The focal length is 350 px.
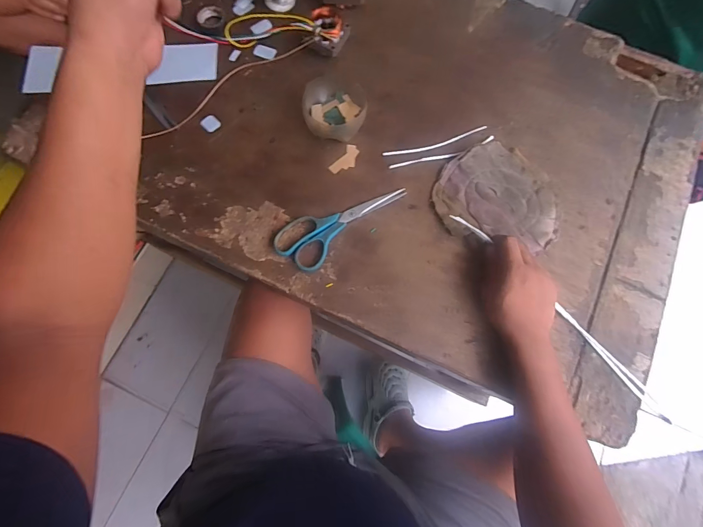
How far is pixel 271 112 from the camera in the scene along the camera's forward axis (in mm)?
561

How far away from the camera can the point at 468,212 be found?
51.1 centimetres

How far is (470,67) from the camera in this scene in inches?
22.55

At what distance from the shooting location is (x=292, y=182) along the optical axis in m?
0.526

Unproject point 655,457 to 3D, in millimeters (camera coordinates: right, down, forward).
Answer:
(927, 593, 1076)

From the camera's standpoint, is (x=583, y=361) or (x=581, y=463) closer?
(x=581, y=463)

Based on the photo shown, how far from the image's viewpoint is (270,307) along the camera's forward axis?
587 millimetres

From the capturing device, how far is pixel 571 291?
496 millimetres

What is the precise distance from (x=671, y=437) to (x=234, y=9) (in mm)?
1608

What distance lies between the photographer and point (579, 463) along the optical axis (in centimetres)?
36.4

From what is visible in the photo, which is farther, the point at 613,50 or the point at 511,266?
the point at 613,50

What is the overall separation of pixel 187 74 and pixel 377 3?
1.141 ft

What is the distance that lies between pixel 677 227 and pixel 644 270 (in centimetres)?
8.9

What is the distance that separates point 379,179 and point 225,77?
0.991 feet

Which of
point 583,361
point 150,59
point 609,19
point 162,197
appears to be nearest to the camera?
point 150,59

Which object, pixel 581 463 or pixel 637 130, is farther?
pixel 637 130

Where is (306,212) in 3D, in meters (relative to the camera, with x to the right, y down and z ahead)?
(-0.065, -0.074, 0.511)

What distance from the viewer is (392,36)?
1.946 ft

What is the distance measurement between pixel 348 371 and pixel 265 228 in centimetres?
66.8

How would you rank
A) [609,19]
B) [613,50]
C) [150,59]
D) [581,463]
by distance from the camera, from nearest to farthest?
[150,59] → [581,463] → [613,50] → [609,19]

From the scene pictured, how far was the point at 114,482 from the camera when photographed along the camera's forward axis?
1000mm

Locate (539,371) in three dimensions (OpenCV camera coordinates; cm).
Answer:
(21.9, 12.6, 41.1)

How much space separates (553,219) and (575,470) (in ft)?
1.060
